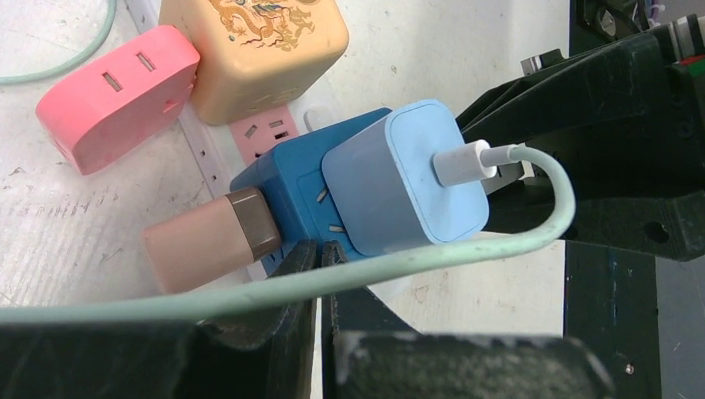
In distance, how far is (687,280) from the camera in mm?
463

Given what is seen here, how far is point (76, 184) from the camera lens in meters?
0.193

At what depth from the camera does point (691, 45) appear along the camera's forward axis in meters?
0.138

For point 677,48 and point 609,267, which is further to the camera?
point 609,267

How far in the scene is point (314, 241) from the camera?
14.1 cm

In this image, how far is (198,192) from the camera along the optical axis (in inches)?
8.71

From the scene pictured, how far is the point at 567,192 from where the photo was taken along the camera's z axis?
10.4cm

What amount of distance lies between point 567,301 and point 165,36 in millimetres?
347

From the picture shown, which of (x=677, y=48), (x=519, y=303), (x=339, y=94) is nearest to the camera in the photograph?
(x=677, y=48)

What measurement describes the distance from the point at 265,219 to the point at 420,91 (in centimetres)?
20.3

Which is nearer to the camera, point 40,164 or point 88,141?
point 88,141

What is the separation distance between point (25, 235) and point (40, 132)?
0.047m

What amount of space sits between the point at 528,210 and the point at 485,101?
6.8cm

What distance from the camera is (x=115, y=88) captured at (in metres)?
0.134

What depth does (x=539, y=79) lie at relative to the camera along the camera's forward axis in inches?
7.36

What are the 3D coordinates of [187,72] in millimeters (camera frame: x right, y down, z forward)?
(-60, -46, 155)

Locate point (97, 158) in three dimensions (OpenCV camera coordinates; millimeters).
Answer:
(-101, -16, 167)

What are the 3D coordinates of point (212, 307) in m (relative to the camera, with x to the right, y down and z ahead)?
(-0.028, 0.022, 0.085)

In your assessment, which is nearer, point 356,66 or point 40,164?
point 40,164

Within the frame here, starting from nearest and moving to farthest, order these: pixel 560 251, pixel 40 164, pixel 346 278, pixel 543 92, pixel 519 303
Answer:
pixel 346 278
pixel 543 92
pixel 40 164
pixel 519 303
pixel 560 251

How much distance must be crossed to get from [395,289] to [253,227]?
0.148 metres

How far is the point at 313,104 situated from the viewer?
231mm

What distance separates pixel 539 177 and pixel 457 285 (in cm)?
12.7
